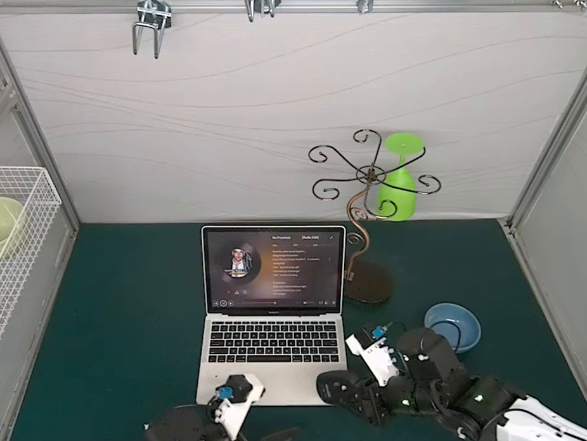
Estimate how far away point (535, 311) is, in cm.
107.2
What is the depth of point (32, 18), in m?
0.87
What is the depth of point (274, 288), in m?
1.02
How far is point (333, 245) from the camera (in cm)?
99.4
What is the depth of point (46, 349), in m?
1.00
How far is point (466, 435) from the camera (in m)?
0.58
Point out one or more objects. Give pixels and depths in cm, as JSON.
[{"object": "green plastic goblet", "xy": [395, 195], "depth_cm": 98.0}, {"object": "dark metal cup stand", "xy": [367, 283], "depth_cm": 110.6}]
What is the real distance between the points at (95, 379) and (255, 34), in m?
0.76
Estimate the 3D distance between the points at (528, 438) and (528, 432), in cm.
1.0
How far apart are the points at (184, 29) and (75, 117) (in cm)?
32.4
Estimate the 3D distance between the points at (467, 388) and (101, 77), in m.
0.91
